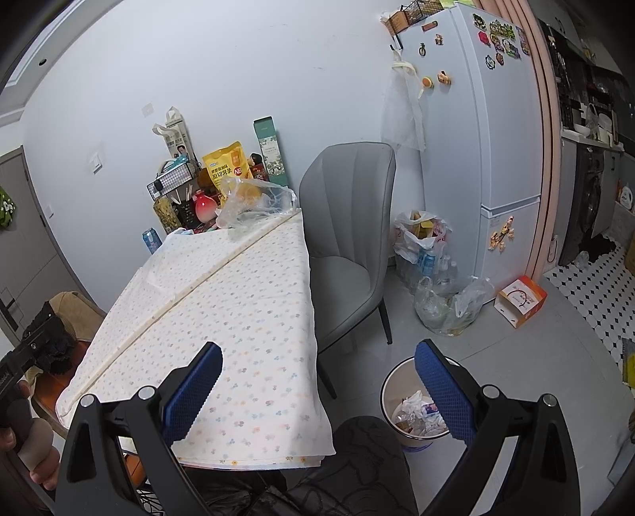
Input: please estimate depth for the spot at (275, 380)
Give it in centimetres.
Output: 30.2cm.
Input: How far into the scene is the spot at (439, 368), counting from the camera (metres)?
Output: 0.085m.
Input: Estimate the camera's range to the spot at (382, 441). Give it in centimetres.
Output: 35.4cm.
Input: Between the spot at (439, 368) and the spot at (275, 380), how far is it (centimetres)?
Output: 26.5cm.
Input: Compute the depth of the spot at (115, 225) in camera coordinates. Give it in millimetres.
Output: 1123mm.
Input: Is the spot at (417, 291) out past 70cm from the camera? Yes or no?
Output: Yes.
